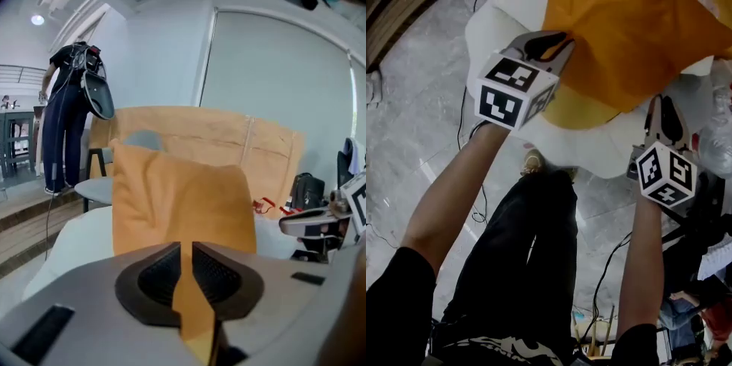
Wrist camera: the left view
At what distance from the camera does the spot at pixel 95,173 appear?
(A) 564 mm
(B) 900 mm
(B)
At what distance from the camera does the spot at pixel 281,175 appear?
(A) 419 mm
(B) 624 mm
(B)
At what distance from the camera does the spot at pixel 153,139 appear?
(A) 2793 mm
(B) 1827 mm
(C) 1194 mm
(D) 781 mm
(D)
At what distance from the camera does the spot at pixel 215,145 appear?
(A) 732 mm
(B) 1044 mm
(A)
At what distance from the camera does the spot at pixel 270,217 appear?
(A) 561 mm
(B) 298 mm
(A)
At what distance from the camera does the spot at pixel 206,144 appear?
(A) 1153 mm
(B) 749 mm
(B)
